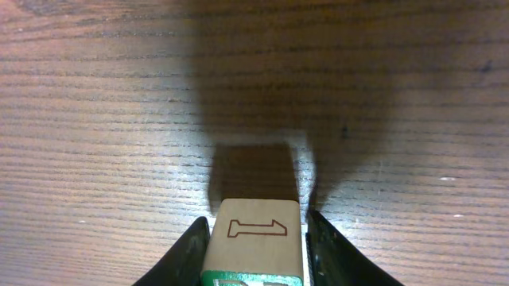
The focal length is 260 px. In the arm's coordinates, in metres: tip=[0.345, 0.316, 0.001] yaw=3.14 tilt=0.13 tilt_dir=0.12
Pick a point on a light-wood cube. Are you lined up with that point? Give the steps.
Light-wood cube: pixel (253, 257)
Where the gripper would land: (254, 220)
Offset right in the image ≈ 0.003 m
Offset up in the image ≈ 0.009 m (measured in the arm's xy plane; from this camera angle, the point appears below the landing spot)
Image right, in the arm's axes = (cos(yaw), sin(yaw)) = (cos(3.14), sin(3.14)) = (-1.000, 0.002)
Image up, in the arm's axes = (-sin(yaw), cos(yaw)) = (-0.002, -1.000)
Move = offset right · image right + offset up · image up = 0.003 · (-1.000, 0.002) + 0.009 · (-0.002, -1.000) = (-0.003, -0.009) m
New position = tip + move = (0.345, 0.316) + (-0.003, -0.009) = (0.342, 0.307) m
Distance to move = √((-0.003)² + (-0.009)²) = 0.009 m
Lined up (within 0.02 m)? 0.009 < 0.02, so yes
